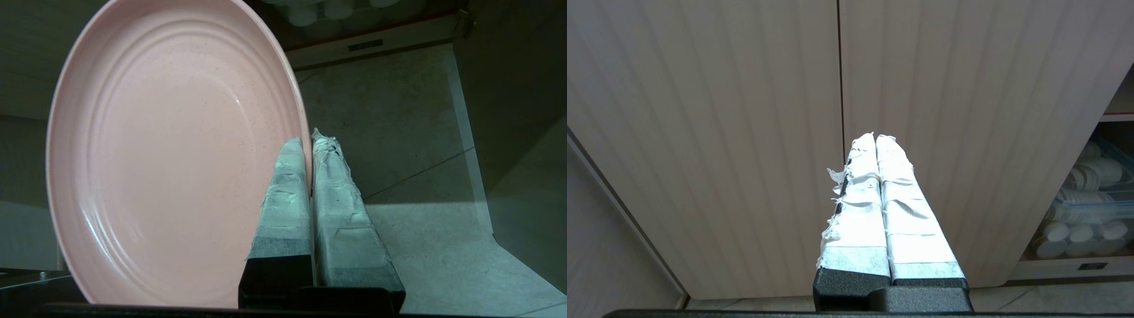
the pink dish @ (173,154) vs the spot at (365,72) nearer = pink dish @ (173,154)
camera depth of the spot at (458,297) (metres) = 0.599
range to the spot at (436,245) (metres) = 0.619
